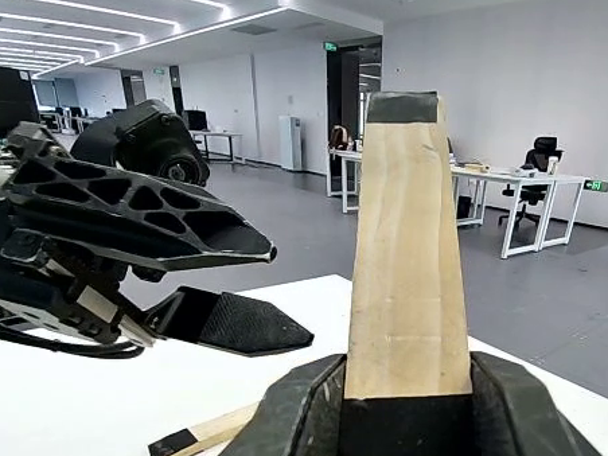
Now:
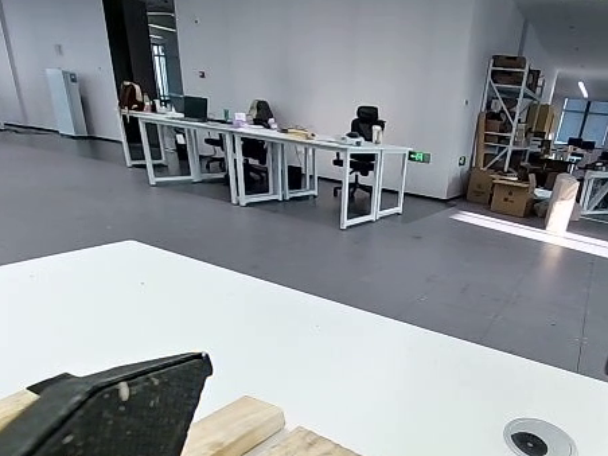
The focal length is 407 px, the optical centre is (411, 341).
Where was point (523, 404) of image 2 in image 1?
out of view
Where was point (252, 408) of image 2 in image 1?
hidden
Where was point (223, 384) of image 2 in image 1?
hidden
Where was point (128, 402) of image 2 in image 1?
on the gripper
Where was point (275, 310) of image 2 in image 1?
hidden
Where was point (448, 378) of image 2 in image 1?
out of view
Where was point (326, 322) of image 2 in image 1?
hidden
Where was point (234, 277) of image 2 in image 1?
hidden
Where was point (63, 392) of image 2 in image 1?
on the gripper
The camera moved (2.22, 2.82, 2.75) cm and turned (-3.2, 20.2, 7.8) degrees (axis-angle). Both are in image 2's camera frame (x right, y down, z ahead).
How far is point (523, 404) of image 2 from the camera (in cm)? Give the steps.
In image 1: out of view, so can't triangulate
Depth ≈ 37.6 cm
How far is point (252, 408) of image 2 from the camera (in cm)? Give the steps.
In image 1: hidden, so can't triangulate
Depth ≈ 30.0 cm
